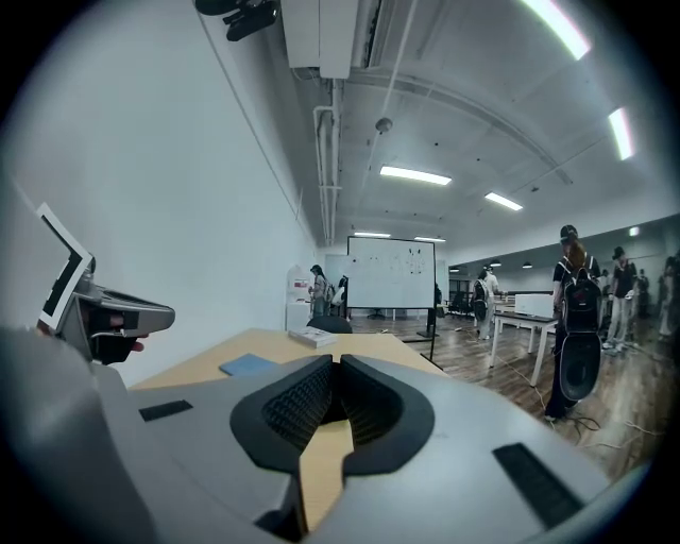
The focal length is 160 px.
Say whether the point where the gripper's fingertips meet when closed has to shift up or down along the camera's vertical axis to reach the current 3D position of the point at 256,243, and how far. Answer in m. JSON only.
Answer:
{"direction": "up", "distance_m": 0.309}

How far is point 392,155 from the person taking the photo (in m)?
2.492

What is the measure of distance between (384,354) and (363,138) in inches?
119.29

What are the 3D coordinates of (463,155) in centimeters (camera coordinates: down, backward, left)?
(-225.2, -207.4, -237.5)

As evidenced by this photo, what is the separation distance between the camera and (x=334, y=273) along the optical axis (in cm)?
477.9

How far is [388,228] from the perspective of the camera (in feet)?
15.766

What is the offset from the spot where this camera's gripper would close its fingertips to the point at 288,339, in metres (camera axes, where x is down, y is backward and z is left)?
(0.300, -0.748, 0.258)

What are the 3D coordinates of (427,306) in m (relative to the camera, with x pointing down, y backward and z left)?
(0.376, -1.867, -1.174)

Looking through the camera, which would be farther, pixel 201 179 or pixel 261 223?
pixel 261 223

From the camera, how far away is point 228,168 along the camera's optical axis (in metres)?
0.689

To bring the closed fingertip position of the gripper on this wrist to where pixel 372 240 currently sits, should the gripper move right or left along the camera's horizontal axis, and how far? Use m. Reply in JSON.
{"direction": "right", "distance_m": 0.460}

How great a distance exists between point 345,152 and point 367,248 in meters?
2.008

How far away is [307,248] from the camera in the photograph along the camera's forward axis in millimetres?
3417

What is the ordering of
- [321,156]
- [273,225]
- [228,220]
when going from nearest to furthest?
1. [228,220]
2. [273,225]
3. [321,156]

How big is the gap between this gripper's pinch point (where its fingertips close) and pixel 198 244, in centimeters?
77.2

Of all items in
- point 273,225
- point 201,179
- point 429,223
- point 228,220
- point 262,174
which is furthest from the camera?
point 429,223

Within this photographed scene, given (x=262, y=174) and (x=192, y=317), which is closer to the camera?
(x=192, y=317)

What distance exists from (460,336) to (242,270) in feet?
13.431

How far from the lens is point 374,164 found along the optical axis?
2772mm

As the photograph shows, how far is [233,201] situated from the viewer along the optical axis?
791mm

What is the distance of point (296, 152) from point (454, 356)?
3.855 metres

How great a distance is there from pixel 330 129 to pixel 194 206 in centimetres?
172.4

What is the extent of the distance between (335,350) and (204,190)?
96.9 cm

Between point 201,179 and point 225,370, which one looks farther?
point 201,179

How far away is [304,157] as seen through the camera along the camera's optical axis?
233.6cm

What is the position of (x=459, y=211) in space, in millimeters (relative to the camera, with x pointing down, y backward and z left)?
(-2020, -4051, -3841)

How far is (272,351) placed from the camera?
2.196ft
